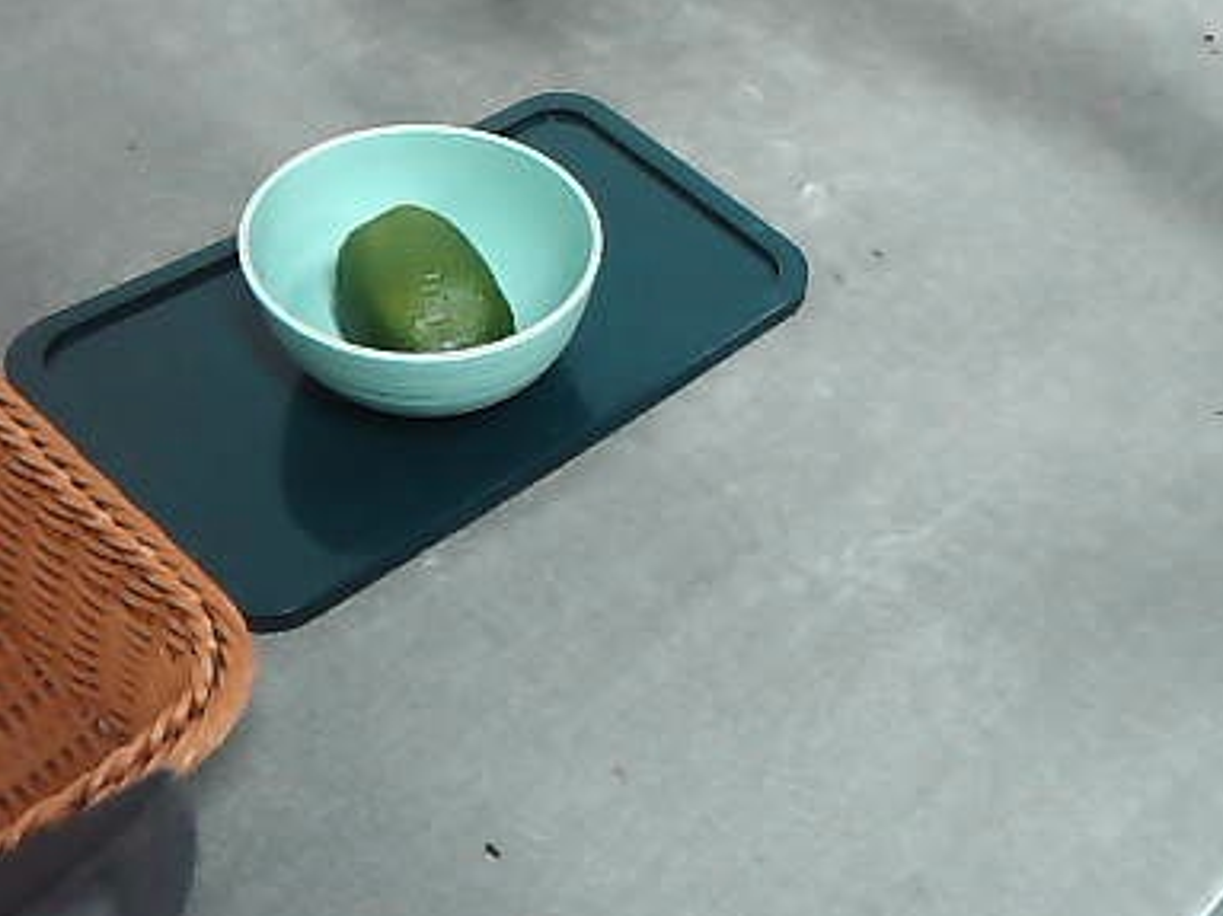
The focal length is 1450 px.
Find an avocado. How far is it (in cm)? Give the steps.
Pixel: (423, 285)
Opposite edges: (336, 279), (496, 279)
Size in pixels = 496 - 336 = 160 px
True size: about 5.6 cm
Depth = focal length * true size / size in pixels = 1450 * 5.6 / 160 = 50.7 cm
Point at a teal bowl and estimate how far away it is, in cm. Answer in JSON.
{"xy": [301, 285], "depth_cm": 51.8}
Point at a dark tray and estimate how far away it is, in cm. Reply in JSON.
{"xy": [678, 279], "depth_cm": 57.5}
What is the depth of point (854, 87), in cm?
67.5
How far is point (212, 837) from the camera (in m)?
0.408
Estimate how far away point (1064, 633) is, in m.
0.482
